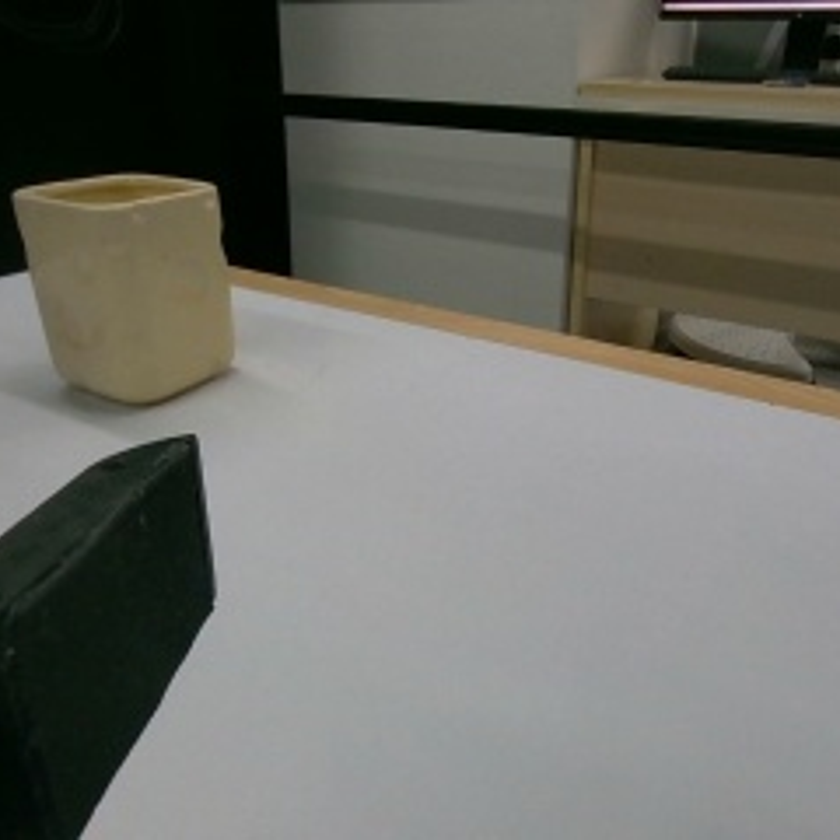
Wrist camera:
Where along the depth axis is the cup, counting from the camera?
36.7 cm

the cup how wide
9.6 cm

